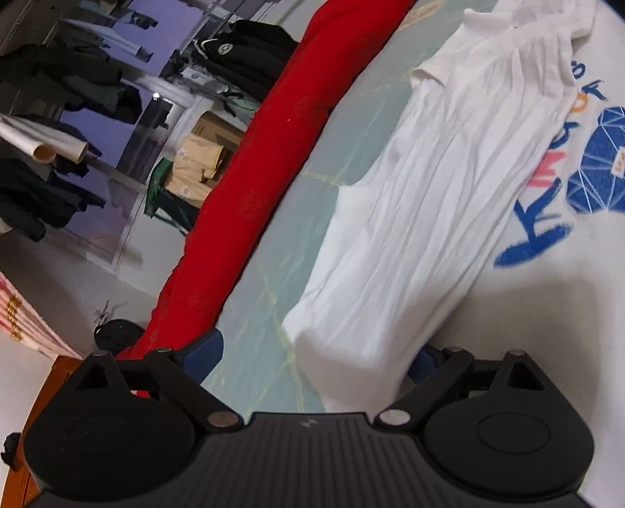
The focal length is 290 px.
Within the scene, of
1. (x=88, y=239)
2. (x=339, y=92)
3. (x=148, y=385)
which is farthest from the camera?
(x=88, y=239)

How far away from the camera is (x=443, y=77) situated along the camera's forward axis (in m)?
0.190

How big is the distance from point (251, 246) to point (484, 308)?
41.8 centimetres

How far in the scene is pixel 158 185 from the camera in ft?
4.515

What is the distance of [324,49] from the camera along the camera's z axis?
0.429m

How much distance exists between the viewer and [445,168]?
151 millimetres

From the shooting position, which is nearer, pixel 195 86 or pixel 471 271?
pixel 471 271

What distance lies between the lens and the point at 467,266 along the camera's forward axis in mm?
113

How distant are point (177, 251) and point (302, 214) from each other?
2.023 metres

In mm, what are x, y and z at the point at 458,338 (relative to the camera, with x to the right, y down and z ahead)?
(59, 34, 104)

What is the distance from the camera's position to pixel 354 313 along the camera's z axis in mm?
162

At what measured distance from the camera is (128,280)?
2080 mm

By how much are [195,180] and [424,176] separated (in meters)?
1.482

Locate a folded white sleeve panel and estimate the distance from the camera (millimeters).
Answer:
[410, 219], 161 millimeters

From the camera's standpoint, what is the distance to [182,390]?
0.067m

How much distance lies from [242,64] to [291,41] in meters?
0.619

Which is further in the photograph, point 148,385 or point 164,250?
point 164,250

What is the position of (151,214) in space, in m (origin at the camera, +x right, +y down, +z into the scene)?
(-0.991, -0.252, 1.594)
